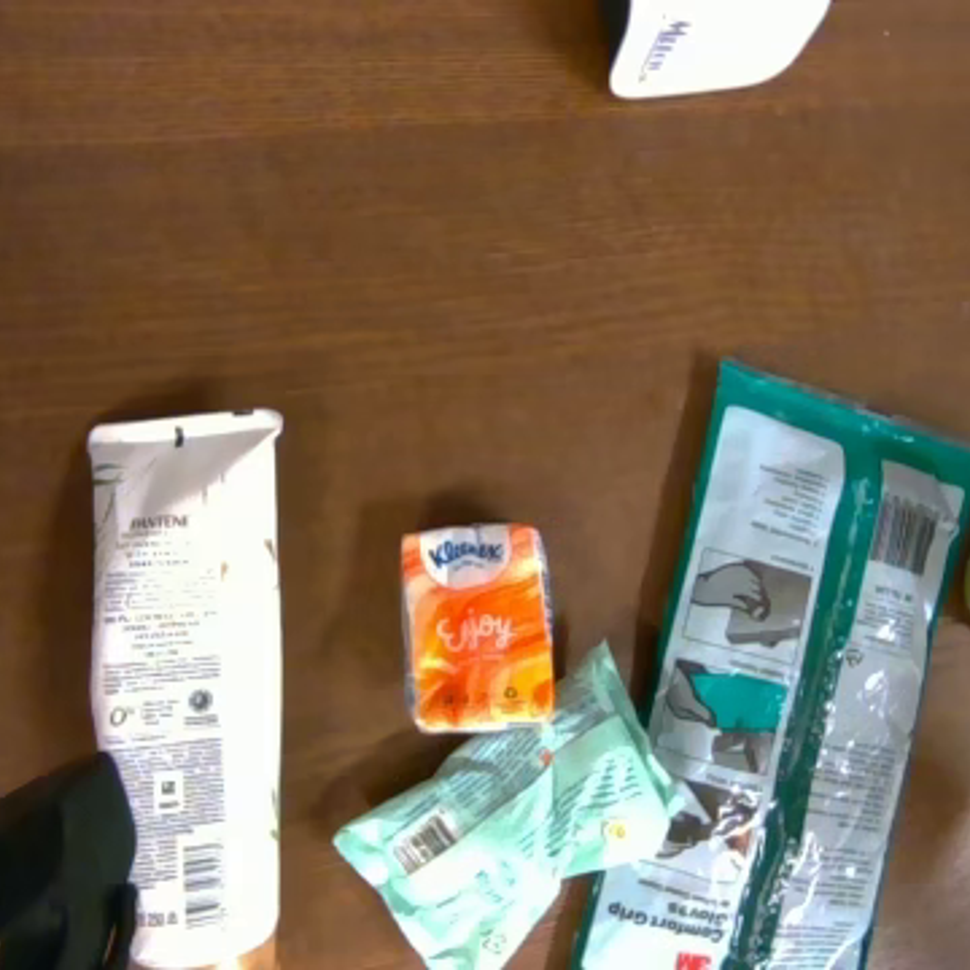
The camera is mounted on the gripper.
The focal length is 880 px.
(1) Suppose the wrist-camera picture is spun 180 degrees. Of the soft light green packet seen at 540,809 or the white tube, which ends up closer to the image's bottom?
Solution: The white tube
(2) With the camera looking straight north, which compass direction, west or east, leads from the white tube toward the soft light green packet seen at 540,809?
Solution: East
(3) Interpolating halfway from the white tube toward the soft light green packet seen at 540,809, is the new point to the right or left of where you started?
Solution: Right
